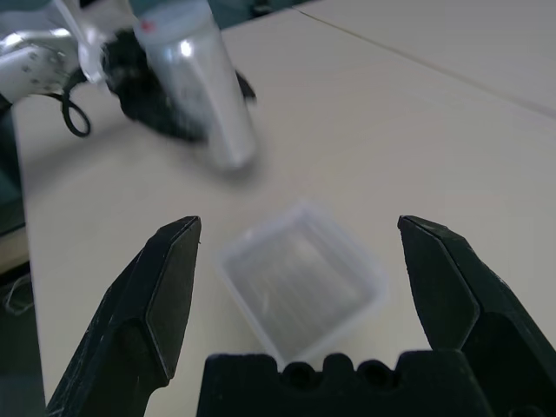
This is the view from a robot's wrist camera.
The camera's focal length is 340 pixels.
Camera-wise, pixel (354, 291) or pixel (374, 146), which is closer? pixel (354, 291)
Estimate how far from the lens pixel (426, 217) is. ~12.4 inches
Of the two, pixel (197, 89) and pixel (379, 43), which one is farther back? pixel (379, 43)
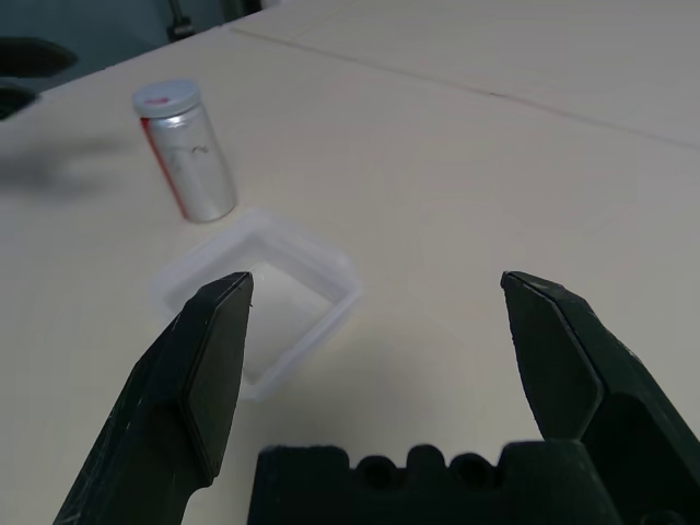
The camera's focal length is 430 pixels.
Camera-wise, pixel (408, 206) or pixel (413, 467), which is closer? pixel (413, 467)
Estimate how far from the lens pixel (267, 26) is. ~31.5 inches
Of the two, pixel (493, 34) and pixel (144, 171), which one is farther back? pixel (493, 34)
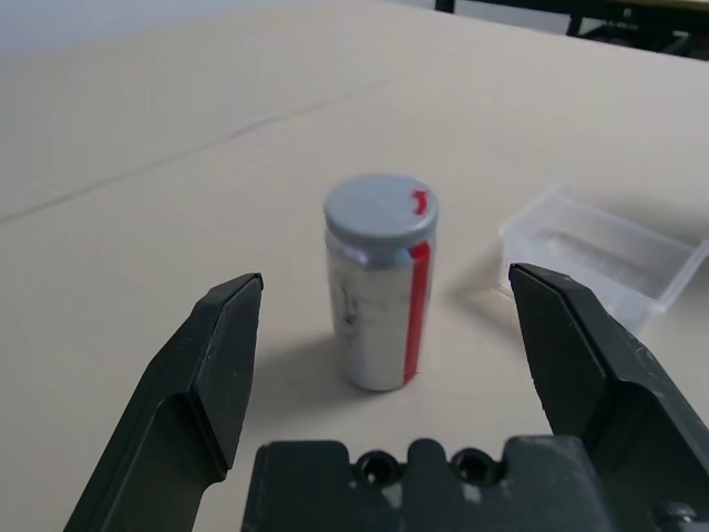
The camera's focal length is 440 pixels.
Camera-wise, pixel (687, 81) or pixel (320, 448), which is closer? pixel (320, 448)
Estimate how far from the lens pixel (542, 361) is. ~4.1 inches
Of the two, pixel (441, 55) and pixel (70, 175), which one is farther back? pixel (441, 55)
